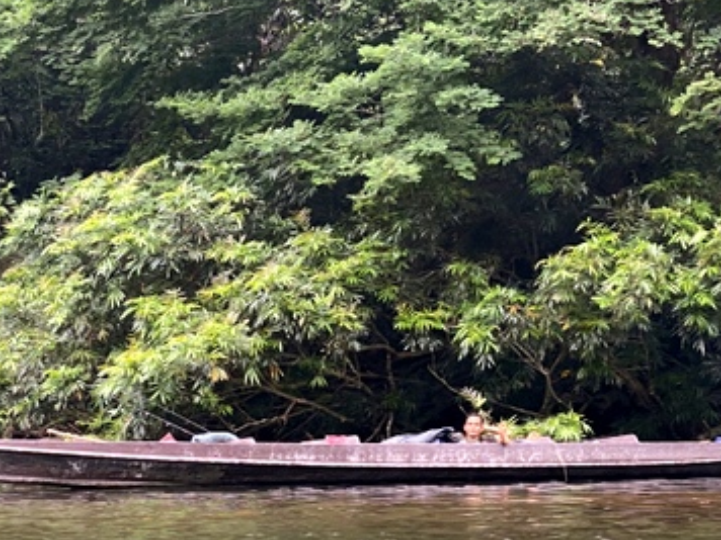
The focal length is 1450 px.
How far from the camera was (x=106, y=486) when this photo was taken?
13.4m

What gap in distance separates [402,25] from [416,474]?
5486 millimetres

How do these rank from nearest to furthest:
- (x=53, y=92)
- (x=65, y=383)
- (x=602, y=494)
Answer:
(x=602, y=494) → (x=65, y=383) → (x=53, y=92)

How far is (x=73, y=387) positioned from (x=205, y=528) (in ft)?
16.3

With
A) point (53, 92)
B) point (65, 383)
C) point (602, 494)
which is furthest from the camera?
point (53, 92)

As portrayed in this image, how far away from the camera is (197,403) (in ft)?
46.2

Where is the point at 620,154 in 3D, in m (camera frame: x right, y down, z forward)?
(2.93, -1.30, 16.45)

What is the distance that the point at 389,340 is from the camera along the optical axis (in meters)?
16.3

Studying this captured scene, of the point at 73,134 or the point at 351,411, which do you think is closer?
the point at 351,411

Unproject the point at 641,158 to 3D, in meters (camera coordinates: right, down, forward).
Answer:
(3.16, -1.25, 16.47)

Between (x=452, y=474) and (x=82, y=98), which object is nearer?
(x=452, y=474)

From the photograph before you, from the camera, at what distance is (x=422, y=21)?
1542cm

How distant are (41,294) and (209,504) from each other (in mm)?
4452

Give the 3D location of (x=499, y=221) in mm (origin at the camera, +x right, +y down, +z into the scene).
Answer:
(1570, -550, 16521)

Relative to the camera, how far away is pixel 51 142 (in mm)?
21250

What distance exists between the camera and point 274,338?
47.6 ft

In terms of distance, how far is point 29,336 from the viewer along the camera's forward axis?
15.3m

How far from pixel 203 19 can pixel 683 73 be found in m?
5.85

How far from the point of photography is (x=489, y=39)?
1471cm

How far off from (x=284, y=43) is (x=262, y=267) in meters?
4.34

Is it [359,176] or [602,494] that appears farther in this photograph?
[359,176]

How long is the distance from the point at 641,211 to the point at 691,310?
1329 millimetres

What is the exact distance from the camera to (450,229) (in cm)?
1620
